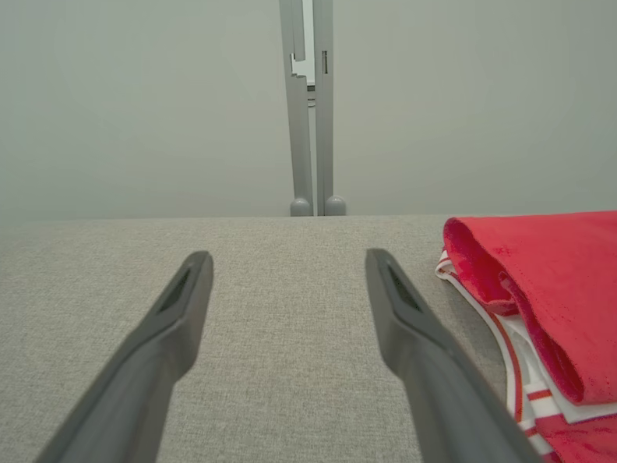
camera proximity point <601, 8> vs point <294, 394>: point <294, 394>
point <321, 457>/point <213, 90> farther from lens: point <213, 90>
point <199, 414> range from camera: 22.0cm
